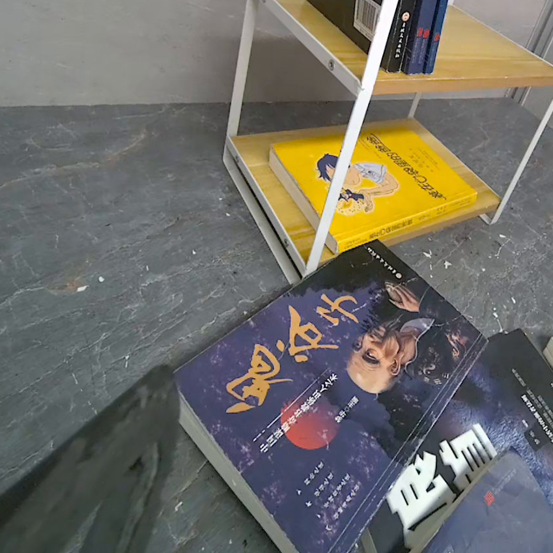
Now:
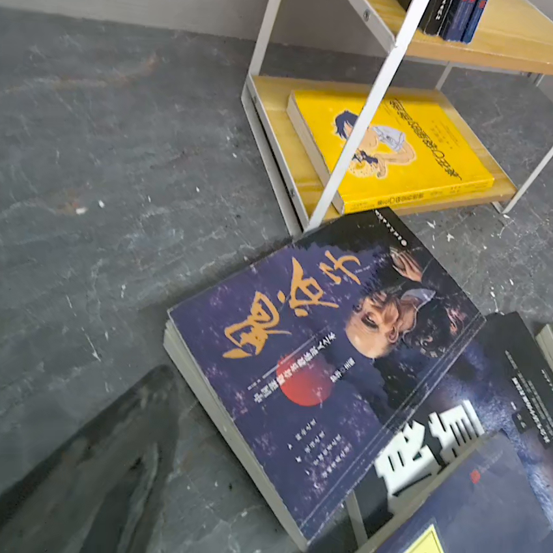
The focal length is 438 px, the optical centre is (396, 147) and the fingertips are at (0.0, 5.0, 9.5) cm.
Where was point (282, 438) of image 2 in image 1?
[290, 485]
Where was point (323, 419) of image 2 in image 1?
[330, 461]
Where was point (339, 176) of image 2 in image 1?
[328, 218]
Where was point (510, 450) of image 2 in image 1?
[524, 468]
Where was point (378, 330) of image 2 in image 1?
[379, 365]
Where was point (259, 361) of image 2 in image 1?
[262, 412]
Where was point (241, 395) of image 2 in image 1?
[247, 447]
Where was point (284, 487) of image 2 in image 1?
[296, 533]
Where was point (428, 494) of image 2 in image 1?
[442, 523]
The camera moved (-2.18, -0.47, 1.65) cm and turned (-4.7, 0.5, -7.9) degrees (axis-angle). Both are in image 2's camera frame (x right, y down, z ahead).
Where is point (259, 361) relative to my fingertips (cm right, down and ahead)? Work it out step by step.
Match in image 1: (262, 412)
Lens distortion: small, but non-square pixels can throw off triangulation
Depth: about 28.5 cm
Right of the camera: about -9.0 cm
Down from the camera: about 13.1 cm
From the fingertips = (right, down, depth) - fingertips = (-9.0, 13.1, 28.5) - (0.0, 5.0, 9.5) = (-9.0, 8.1, 19.0) cm
Between the fingers? no
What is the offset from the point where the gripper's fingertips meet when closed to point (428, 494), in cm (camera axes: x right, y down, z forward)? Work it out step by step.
Match in image 1: (442, 523)
Lens distortion: small, but non-square pixels can throw off triangulation
Depth: about 26.3 cm
Right of the camera: about 1.9 cm
Down from the camera: about 19.6 cm
From the fingertips = (right, down, depth) - fingertips = (1.9, 19.6, 26.3) - (0.0, 5.0, 9.5) = (1.9, 14.6, 16.8) cm
Between the fingers? no
